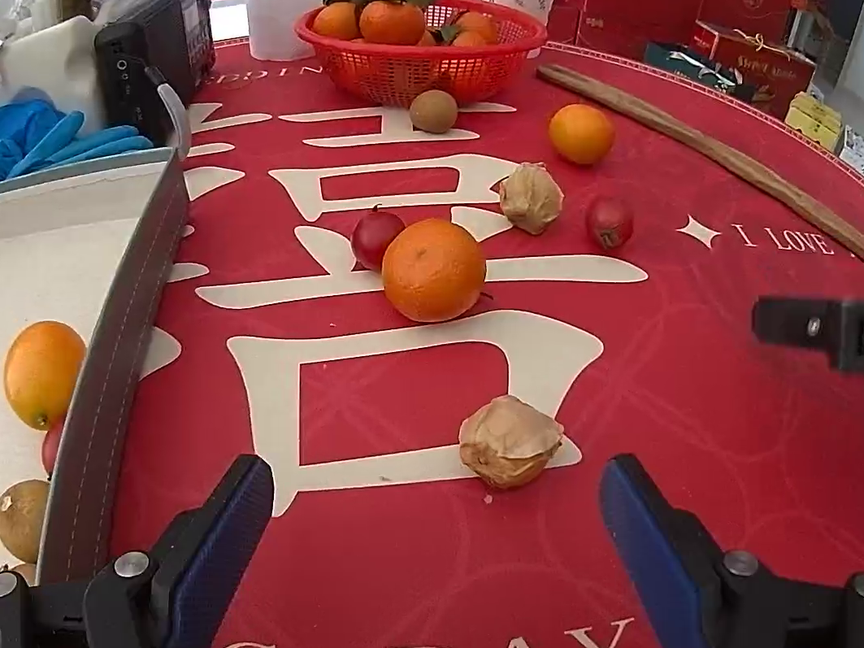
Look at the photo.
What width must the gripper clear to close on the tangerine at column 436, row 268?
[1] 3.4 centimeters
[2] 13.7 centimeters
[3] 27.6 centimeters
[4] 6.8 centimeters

1

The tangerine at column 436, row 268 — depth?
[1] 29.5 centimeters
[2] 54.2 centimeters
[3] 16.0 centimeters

3

